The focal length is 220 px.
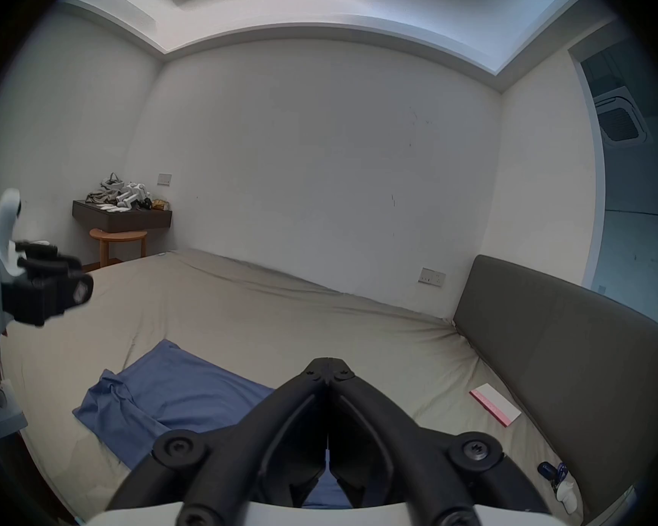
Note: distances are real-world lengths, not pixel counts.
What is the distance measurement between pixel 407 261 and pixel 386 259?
0.440ft

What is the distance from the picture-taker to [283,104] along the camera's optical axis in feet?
3.921

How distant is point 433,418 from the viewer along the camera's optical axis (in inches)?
18.04

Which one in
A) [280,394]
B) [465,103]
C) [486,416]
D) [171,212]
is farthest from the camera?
[171,212]

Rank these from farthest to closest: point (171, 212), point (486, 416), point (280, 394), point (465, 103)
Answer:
point (171, 212), point (465, 103), point (486, 416), point (280, 394)

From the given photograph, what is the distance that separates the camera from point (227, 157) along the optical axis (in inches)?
51.15

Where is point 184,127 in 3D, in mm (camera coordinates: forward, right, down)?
(1280, -1184, -1122)

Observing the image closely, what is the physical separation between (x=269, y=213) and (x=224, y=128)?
77.4cm

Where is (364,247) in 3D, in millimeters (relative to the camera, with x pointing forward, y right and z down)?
(1313, 216, -99)

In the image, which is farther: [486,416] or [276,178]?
[276,178]

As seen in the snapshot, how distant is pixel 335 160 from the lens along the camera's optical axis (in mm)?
1238

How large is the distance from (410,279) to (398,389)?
84.9 cm

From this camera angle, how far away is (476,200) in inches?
46.23

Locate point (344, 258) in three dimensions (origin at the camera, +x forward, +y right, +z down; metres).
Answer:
(1.337, 0.098, -0.031)

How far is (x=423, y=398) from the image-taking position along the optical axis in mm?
543

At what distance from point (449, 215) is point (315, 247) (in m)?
0.891

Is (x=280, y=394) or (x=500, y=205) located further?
(x=500, y=205)

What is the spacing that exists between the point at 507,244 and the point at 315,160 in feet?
4.113

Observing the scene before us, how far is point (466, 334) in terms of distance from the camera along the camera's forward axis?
1053 millimetres

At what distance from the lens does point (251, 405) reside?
400 mm

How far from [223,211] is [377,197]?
104.3 centimetres

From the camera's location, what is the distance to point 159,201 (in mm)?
1318
